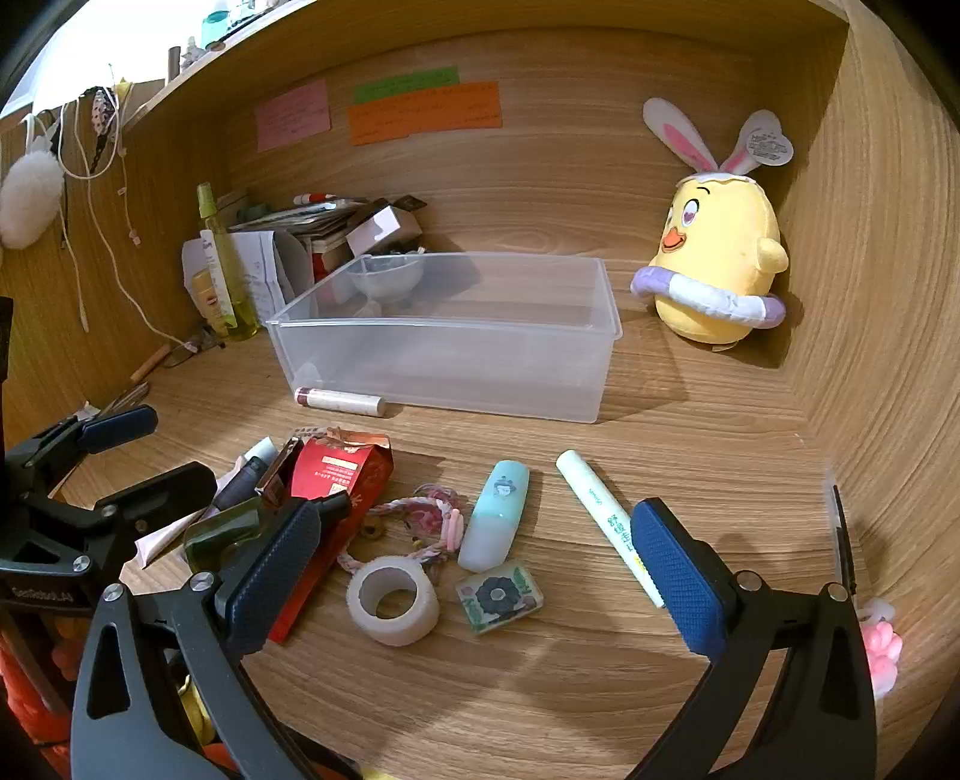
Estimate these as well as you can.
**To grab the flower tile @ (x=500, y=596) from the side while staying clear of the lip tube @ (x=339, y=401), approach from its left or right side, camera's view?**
Right.

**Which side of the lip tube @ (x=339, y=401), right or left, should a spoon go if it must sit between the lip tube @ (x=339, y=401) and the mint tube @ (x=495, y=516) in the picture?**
Right.

